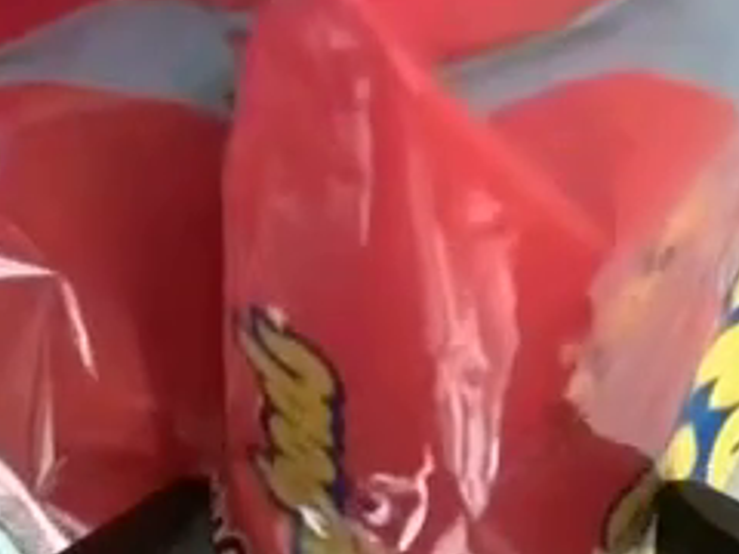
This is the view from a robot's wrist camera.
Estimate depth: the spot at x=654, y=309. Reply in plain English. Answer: Depth: 8 cm.
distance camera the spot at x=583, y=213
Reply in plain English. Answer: It's about 7 cm away.
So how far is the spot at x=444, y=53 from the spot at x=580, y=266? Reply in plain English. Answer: I'd say 2 cm.
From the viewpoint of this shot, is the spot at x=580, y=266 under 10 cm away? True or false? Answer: True.
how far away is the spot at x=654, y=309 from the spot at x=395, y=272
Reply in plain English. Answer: Roughly 2 cm in a straight line.
